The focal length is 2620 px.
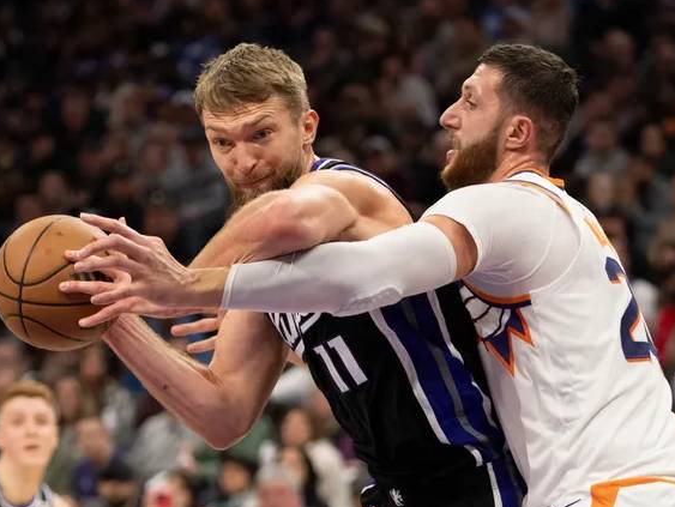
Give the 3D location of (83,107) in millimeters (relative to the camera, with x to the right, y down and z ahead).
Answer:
(-2668, -1535, 27493)

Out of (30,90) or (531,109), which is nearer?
(531,109)

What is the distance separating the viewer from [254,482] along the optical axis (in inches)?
680

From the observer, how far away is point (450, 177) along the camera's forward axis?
773cm

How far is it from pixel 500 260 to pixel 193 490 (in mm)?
10451

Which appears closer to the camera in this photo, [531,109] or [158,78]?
[531,109]

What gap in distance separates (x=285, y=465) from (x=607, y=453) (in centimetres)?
990

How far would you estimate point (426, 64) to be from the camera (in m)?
26.0

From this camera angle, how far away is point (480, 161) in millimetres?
7672

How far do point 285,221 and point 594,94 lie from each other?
16.6 metres

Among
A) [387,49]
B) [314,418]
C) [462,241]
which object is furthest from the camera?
[387,49]

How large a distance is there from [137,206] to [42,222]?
1622 cm

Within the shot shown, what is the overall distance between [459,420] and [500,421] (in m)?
0.12

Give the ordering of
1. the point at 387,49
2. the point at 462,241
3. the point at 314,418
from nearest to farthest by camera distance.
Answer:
the point at 462,241
the point at 314,418
the point at 387,49

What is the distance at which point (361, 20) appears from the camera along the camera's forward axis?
26823 mm

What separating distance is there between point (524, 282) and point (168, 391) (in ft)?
4.91

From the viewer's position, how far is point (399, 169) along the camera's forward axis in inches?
881

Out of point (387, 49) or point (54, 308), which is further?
point (387, 49)

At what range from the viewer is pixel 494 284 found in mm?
7208

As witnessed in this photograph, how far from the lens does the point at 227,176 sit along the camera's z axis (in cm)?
808

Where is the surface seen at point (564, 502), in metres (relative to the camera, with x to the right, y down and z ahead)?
(0.60, 0.66, 6.98)

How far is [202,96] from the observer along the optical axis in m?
8.12

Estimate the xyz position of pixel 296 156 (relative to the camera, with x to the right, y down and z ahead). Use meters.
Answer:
(-0.13, -0.30, 8.05)
